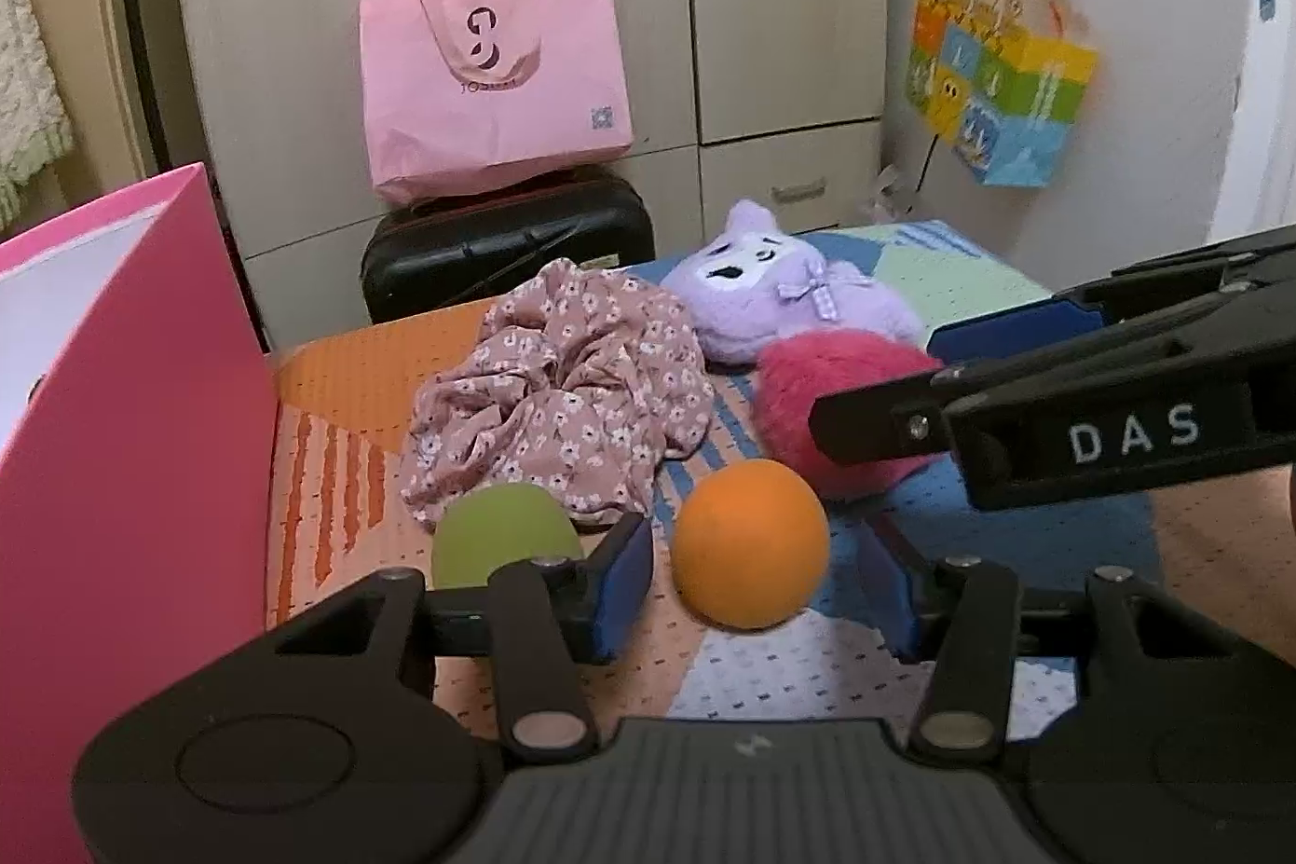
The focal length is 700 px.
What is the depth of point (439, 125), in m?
0.712
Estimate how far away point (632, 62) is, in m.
0.913
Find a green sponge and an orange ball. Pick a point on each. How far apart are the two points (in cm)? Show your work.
Green sponge: at (495, 525), depth ≈ 15.9 cm
Orange ball: at (748, 555), depth ≈ 16.3 cm
Difference in the image plane ≈ 6.2 cm
Depth difference = 16.3 - 15.9 = 0.4 cm
Total distance = √(difference in the image plane² + depth difference²) = √(6.2² + 0.4²) = 6.2 cm
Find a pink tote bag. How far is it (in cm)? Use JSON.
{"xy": [495, 79], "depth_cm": 72.7}
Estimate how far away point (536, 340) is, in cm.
21.4
